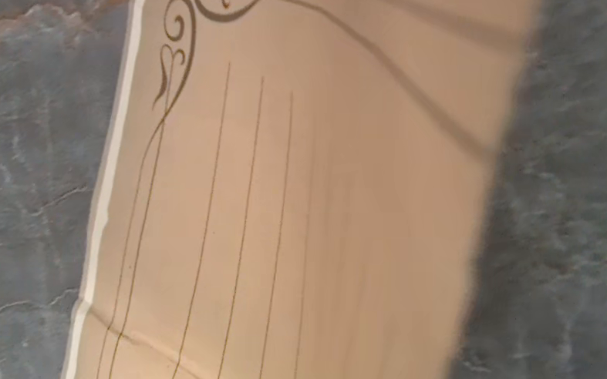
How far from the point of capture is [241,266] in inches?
4.64

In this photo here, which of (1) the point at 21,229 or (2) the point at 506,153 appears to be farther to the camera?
(1) the point at 21,229

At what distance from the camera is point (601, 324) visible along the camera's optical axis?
0.092 meters

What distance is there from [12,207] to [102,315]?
0.040 meters

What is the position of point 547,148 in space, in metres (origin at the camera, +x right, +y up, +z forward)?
(0.044, 0.007, 0.093)

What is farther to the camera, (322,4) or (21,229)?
(21,229)

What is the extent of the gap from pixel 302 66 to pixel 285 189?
0.025 meters

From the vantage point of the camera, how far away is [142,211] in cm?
12.7

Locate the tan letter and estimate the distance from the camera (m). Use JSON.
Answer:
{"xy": [290, 186], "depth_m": 0.113}

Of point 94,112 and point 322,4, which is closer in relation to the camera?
point 322,4

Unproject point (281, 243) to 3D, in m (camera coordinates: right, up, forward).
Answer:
(-0.005, -0.011, 0.114)

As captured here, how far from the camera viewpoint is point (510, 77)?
0.310ft

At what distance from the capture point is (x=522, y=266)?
0.096 meters

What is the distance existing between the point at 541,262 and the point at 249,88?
68mm

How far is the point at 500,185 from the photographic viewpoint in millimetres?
96

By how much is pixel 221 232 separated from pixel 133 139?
3.2cm

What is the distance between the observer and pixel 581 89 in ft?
0.297

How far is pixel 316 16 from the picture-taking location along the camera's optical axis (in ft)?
0.356
